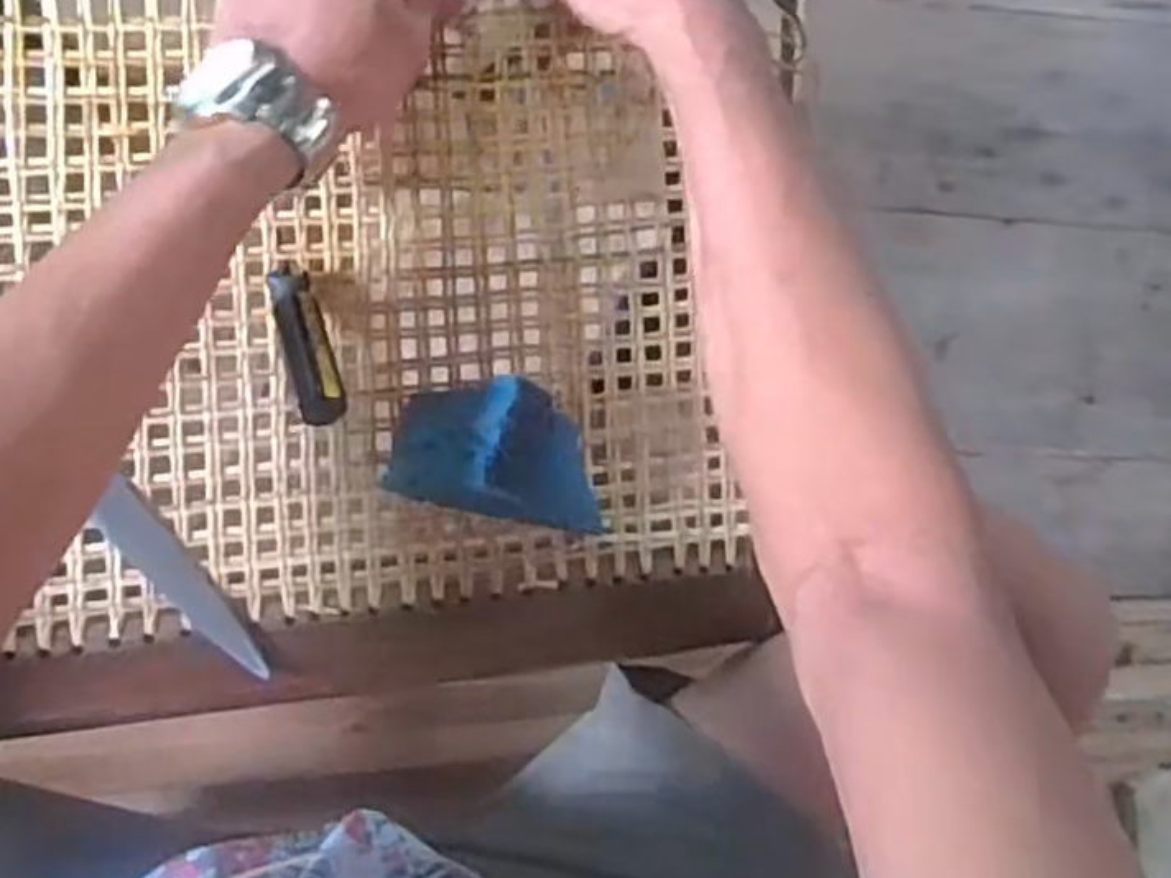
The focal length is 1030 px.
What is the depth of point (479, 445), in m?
0.452
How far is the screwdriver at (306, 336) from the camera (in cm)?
45.7
